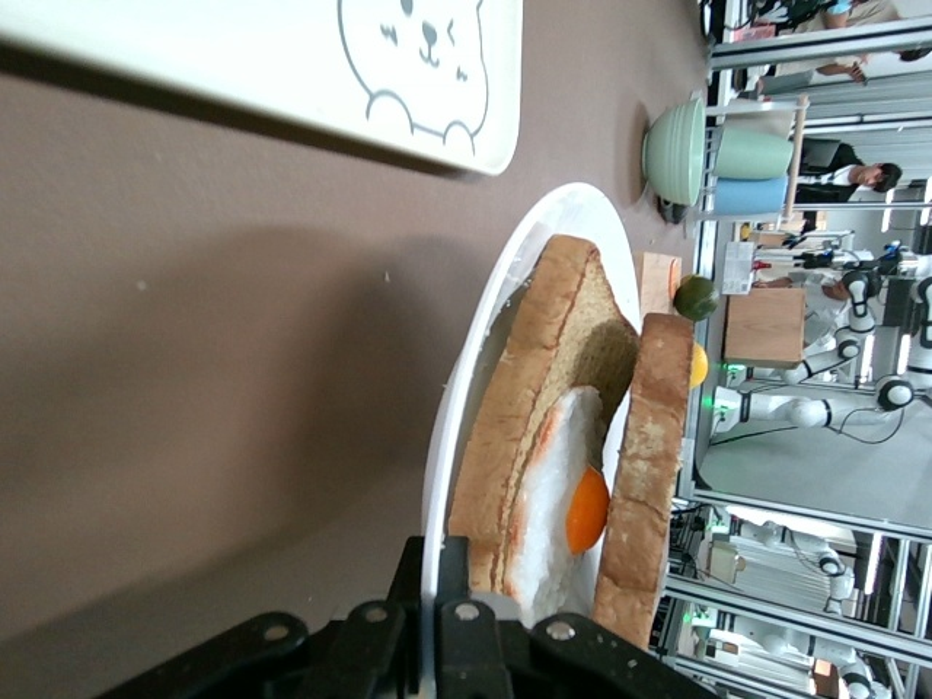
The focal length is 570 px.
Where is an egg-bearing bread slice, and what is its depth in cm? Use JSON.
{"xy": [629, 583], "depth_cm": 16.8}
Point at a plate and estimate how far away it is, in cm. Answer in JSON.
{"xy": [577, 210], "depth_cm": 20.9}
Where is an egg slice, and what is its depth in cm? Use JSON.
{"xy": [561, 506], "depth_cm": 19.0}
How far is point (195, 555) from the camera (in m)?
0.159
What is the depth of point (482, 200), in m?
0.302
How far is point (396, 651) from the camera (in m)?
0.110
